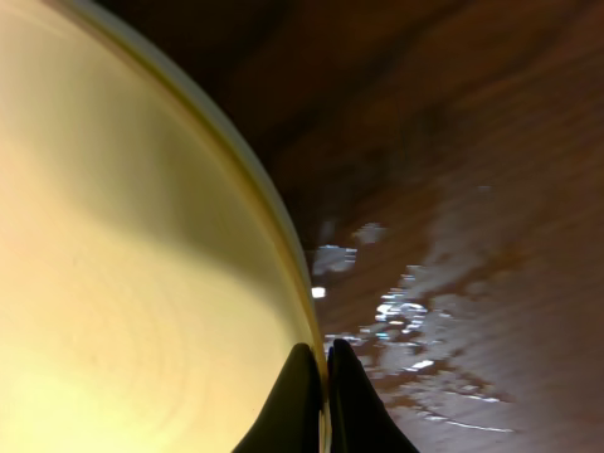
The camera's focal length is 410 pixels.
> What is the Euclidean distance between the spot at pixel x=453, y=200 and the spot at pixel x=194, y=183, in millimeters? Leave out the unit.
71
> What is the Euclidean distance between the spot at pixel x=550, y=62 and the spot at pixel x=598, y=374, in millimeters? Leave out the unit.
110
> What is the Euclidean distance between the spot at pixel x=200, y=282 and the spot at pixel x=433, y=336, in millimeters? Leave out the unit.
77
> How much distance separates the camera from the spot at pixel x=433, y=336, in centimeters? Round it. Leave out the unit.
13
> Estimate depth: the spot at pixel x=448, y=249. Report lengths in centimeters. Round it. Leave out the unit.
12
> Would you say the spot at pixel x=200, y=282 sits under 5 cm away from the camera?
No.
